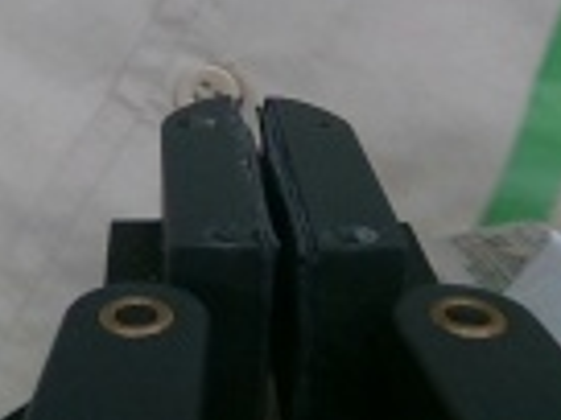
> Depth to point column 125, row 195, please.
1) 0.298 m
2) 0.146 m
2
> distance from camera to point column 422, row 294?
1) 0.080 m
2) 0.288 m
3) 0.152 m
1
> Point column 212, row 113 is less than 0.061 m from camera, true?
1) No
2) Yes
1
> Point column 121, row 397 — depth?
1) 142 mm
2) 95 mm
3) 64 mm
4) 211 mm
3
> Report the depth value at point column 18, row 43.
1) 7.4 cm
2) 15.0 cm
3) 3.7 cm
2
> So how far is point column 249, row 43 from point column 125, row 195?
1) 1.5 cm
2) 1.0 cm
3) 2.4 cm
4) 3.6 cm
4
